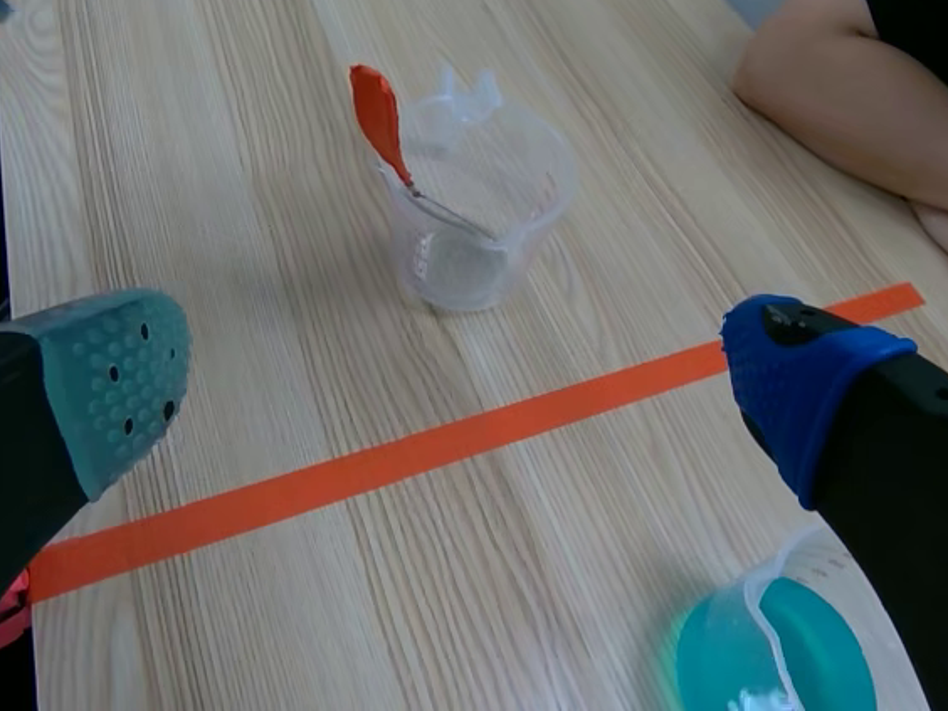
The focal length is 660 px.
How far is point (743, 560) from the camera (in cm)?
32.8
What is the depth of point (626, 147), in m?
0.486
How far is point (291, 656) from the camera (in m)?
0.262
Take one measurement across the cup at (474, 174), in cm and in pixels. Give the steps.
True size ~ 11.4 cm
Opposite edges: (407, 288), (516, 104)
Size in the image = sqrt((516 - 407)**2 + (288 - 104)**2) = 214 px
